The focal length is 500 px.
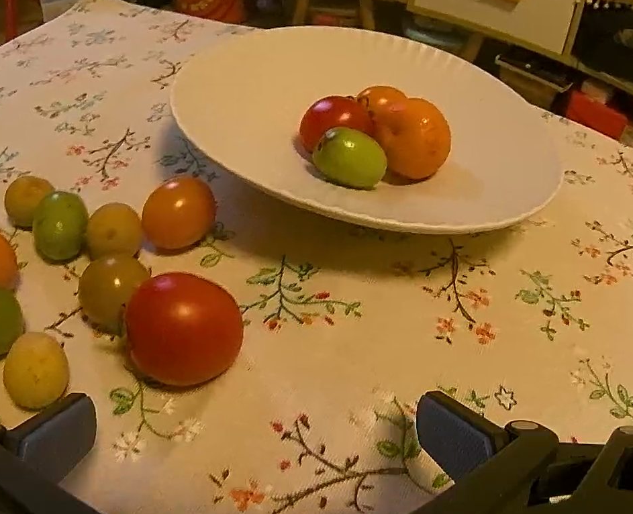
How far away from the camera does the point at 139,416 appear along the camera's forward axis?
6.17 inches

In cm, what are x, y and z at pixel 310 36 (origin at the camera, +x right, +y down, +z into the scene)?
(-0.1, -14.9, 31.4)

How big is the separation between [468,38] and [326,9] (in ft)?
1.217

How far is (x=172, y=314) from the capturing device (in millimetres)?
153

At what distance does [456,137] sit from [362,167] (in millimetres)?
87

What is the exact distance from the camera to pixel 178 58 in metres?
0.358

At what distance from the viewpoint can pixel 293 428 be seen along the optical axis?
0.520ft

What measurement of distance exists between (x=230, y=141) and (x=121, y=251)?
2.94 inches

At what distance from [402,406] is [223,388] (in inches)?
2.49

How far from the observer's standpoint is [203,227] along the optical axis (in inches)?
8.34

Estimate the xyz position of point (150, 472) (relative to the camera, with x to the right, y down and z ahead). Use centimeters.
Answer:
(-5.2, 6.9, 14.3)

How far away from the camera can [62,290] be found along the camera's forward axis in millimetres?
194

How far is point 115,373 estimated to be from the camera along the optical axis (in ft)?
0.554

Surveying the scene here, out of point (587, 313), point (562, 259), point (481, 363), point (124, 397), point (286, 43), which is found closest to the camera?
point (124, 397)

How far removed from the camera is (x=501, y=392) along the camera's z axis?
17.6 cm

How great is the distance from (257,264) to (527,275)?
12.9 centimetres

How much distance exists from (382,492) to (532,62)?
1136 millimetres

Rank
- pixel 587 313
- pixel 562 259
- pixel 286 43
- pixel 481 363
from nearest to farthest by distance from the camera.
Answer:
pixel 481 363
pixel 587 313
pixel 562 259
pixel 286 43

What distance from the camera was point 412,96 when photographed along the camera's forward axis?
1.010ft

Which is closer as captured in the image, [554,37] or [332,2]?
[554,37]

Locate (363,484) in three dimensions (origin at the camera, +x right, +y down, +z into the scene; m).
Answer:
(0.016, 0.071, 0.146)

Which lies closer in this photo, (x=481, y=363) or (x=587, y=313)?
(x=481, y=363)

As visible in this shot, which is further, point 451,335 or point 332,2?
point 332,2
